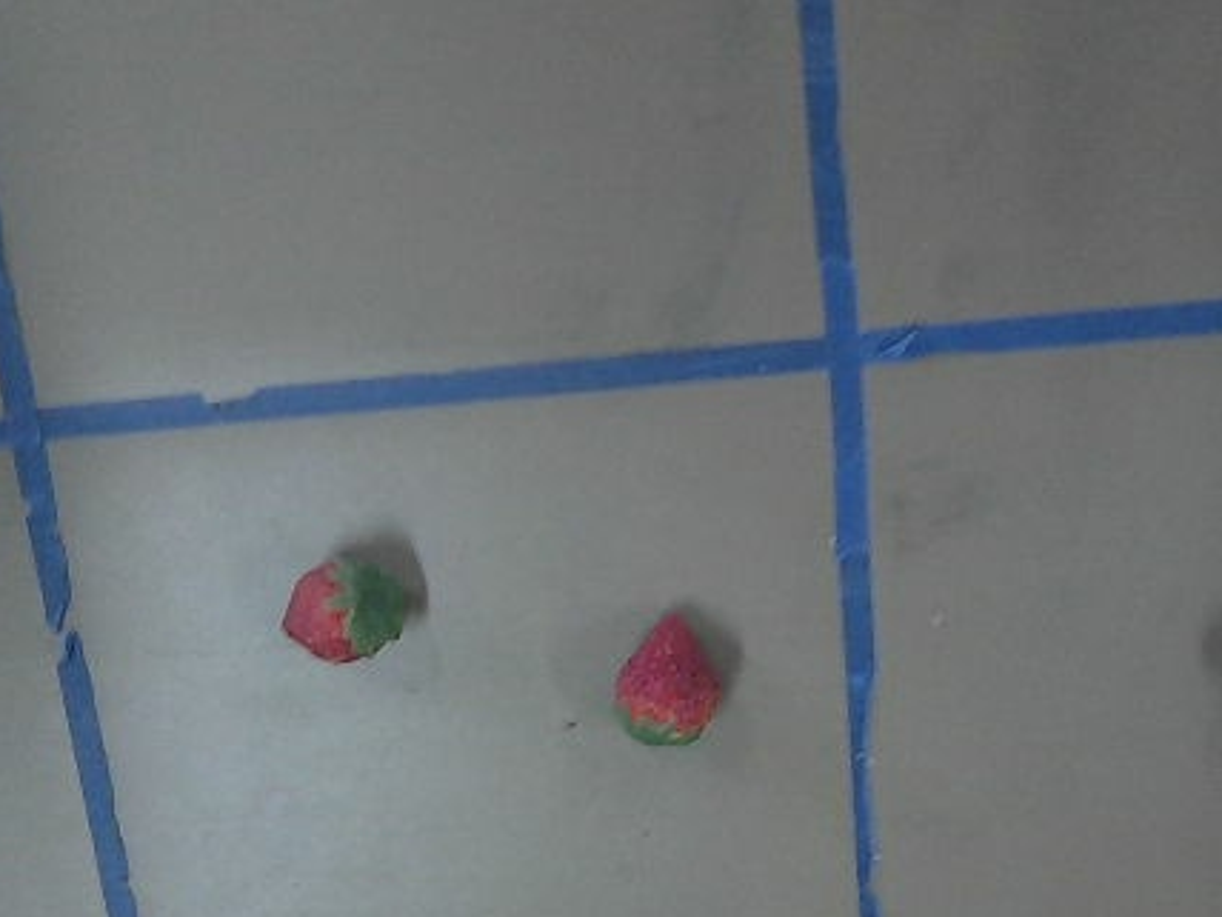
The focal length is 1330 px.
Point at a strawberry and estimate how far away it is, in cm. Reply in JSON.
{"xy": [666, 692], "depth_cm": 39.1}
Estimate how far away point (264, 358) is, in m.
0.39
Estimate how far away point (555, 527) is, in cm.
40.6
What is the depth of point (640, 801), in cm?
42.8
